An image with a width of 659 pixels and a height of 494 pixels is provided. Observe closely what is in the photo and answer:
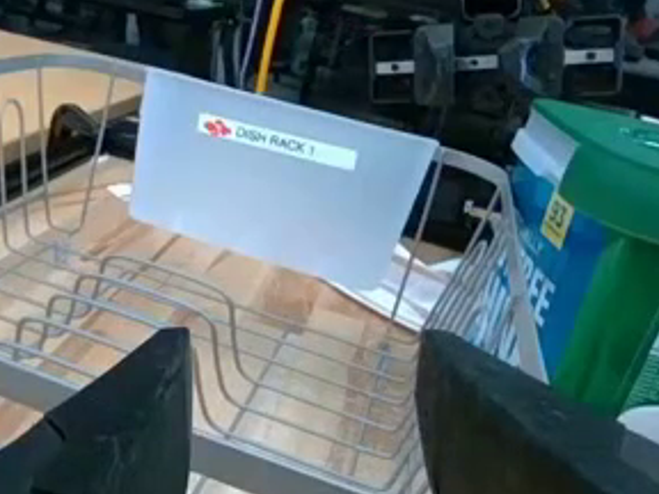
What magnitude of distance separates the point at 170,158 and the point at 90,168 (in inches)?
7.81

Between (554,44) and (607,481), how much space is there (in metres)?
0.523

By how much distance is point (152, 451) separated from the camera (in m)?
0.076

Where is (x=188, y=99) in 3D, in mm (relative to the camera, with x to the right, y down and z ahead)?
(-91, -94, 463)

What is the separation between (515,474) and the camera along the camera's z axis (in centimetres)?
7.7

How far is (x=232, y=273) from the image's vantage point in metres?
0.536

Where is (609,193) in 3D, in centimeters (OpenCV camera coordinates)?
(11.6, -2.3, 33.3)

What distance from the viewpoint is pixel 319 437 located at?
15.24 inches

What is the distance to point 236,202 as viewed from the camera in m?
0.487

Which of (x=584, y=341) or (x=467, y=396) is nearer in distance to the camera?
(x=467, y=396)

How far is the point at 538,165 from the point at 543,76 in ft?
0.617

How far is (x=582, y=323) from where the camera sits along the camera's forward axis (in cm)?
35.2

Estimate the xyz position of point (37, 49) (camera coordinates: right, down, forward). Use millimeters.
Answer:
(-436, -297, 1050)

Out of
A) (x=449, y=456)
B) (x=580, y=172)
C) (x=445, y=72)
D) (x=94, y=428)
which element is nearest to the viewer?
(x=94, y=428)

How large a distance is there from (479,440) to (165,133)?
419 mm

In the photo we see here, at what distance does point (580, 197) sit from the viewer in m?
0.341

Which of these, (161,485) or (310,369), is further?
(310,369)

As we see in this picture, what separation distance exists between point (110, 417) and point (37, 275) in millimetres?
419

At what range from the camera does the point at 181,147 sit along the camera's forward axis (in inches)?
18.74

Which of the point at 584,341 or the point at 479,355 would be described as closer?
the point at 479,355

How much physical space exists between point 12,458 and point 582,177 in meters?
0.312

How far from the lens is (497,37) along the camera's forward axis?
1.868 ft

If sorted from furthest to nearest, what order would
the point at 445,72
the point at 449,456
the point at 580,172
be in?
1. the point at 445,72
2. the point at 580,172
3. the point at 449,456
